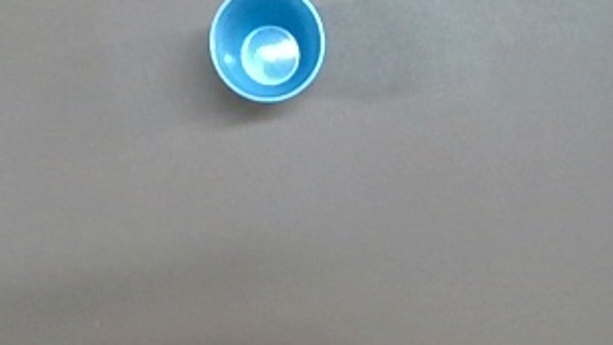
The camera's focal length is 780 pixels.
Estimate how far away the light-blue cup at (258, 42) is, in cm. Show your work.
Physical size ≈ 8.3 cm
Edges: (210, 42), (323, 42)
Size in pixels = 323 - 210 = 113 px
Depth = focal length × physical size / size in pixels = 780 × 8.3 / 113 = 57.3 cm
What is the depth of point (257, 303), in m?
0.670
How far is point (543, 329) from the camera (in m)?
0.674
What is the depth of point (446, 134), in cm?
64.5
